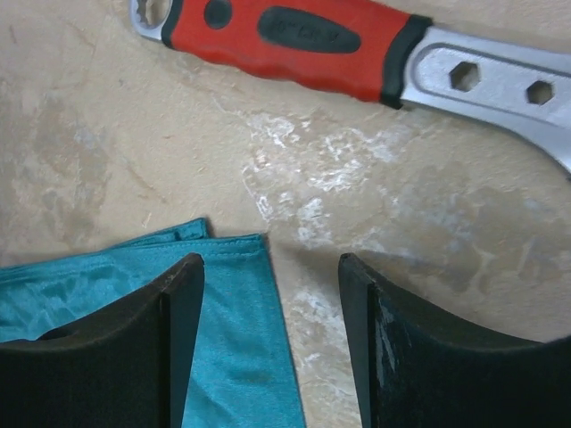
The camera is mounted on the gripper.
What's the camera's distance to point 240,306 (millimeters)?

I'd say 177 mm.

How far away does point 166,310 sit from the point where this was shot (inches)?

It's about 3.8 in away.

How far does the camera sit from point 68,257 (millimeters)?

Depth: 230 mm.

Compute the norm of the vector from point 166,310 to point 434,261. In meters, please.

They're about 0.094 m apart.

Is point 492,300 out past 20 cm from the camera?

no

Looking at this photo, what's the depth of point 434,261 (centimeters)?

Roughly 13.9 cm.

